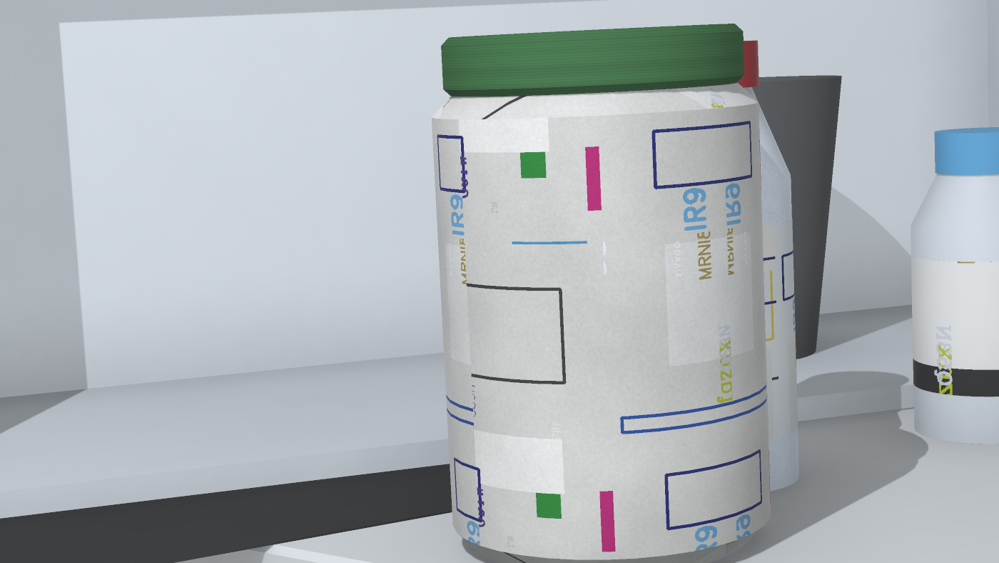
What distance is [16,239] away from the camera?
682 mm

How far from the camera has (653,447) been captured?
44.0 cm

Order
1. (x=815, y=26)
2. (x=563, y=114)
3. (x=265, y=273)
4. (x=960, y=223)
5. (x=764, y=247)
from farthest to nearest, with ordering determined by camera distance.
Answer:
(x=815, y=26) > (x=265, y=273) > (x=960, y=223) > (x=764, y=247) > (x=563, y=114)

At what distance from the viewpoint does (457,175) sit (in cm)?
45.0

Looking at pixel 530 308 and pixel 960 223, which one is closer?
pixel 530 308

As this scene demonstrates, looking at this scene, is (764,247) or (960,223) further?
(960,223)

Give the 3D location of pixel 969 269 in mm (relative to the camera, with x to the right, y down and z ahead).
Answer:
(145, -4, 566)

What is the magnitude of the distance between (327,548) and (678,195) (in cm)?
13.8

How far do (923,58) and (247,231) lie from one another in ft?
1.001

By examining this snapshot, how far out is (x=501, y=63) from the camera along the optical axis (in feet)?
1.438

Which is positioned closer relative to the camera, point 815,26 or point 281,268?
point 281,268

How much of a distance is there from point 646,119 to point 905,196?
39.6 cm

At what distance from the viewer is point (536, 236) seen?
43.6 cm

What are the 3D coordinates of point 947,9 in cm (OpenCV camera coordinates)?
(19.5, -11.8, 79.7)

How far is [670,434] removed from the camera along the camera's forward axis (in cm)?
44.1

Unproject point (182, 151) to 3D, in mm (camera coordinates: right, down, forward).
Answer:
(-121, -49, 698)

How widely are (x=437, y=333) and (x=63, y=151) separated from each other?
0.164 m

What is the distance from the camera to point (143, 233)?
0.697 meters

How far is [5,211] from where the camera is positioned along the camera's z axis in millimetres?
680

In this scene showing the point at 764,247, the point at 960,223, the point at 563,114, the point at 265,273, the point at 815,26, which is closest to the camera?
the point at 563,114

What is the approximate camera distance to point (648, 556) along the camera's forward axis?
443 mm

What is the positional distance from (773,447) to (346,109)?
265 mm

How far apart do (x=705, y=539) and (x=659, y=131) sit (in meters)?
0.101
